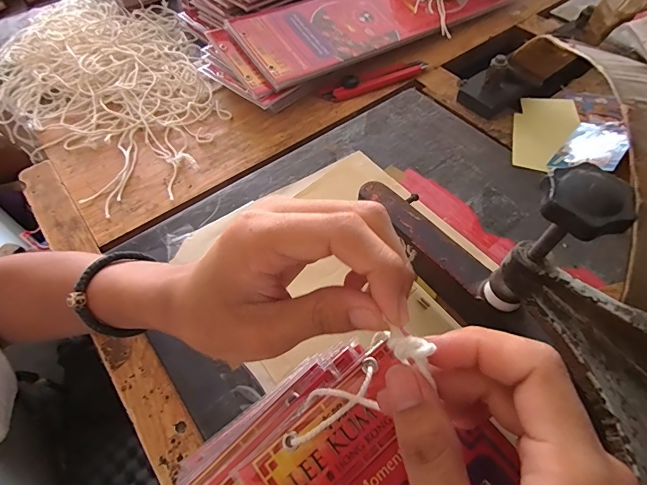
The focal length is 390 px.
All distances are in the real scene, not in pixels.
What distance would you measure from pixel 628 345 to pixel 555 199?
83mm

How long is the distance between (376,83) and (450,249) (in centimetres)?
29.2

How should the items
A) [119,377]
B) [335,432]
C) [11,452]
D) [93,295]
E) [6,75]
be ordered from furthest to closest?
[11,452] > [6,75] > [119,377] > [93,295] > [335,432]

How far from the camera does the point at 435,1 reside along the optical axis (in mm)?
518

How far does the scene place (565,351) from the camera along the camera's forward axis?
190 millimetres

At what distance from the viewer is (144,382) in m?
0.291

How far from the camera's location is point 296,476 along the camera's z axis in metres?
0.178

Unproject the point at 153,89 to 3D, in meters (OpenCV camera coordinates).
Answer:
(-0.206, -0.185, 0.466)

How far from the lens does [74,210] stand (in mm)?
383

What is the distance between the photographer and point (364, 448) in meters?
0.181

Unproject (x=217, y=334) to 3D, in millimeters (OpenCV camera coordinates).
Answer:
(-48, 41, 173)

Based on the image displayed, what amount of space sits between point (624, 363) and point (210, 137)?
0.412m

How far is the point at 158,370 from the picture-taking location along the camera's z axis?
0.296 meters

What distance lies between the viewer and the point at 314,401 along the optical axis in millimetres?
191

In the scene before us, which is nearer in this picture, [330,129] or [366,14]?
[330,129]

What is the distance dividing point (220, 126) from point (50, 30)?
1.000 feet

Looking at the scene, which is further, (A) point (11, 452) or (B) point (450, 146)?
(A) point (11, 452)

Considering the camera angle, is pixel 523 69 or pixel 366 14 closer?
pixel 523 69

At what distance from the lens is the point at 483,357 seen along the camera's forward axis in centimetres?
13.6

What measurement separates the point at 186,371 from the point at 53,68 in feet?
1.476

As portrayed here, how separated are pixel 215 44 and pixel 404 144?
9.56 inches

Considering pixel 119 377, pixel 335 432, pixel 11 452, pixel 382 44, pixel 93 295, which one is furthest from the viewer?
pixel 11 452

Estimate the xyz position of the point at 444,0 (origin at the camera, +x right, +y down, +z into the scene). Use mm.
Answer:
(163, -328, 522)
